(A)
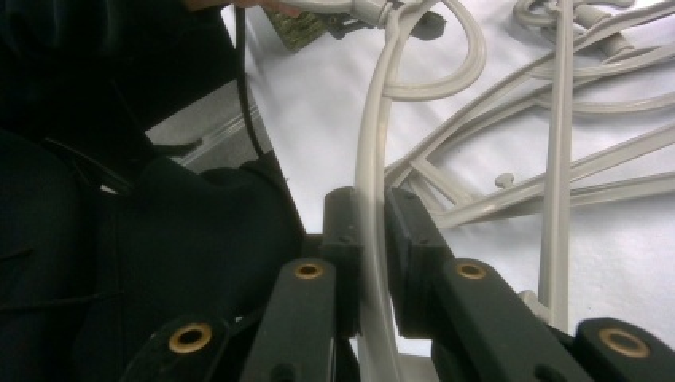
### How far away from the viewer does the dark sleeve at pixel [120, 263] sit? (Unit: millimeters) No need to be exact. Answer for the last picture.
342 mm

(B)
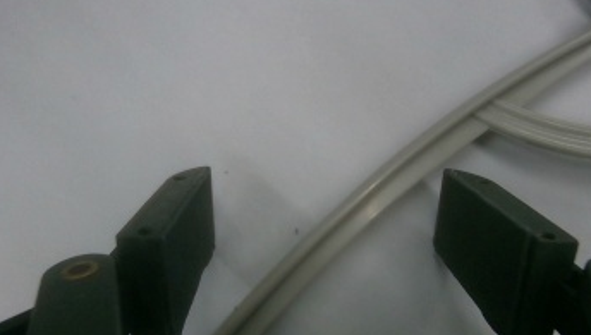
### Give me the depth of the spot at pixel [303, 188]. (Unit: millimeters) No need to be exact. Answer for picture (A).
294 mm

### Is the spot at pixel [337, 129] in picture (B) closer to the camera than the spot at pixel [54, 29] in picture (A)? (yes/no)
yes

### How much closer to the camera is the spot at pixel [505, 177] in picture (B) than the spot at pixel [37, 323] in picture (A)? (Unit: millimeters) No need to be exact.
149 mm

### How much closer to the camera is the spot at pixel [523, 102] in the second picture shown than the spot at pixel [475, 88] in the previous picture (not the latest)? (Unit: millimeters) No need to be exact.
164 mm

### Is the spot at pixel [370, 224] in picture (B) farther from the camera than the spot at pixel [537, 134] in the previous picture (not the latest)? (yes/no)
no

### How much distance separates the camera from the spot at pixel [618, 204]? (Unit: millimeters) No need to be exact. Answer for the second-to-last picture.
194 mm

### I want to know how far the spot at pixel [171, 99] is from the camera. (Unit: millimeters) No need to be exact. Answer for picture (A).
1513 mm

